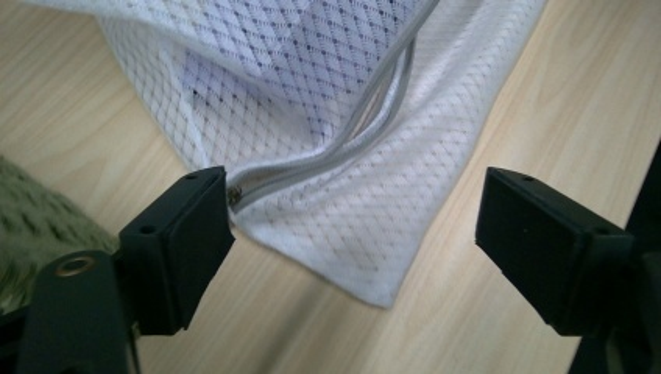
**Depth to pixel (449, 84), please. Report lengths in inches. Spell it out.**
Seven inches.

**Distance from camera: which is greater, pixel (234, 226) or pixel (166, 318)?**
Pixel (234, 226).

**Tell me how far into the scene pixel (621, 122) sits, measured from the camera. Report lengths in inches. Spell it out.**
Eight inches.

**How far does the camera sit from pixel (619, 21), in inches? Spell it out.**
Eight inches.

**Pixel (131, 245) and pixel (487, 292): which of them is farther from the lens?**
Pixel (487, 292).

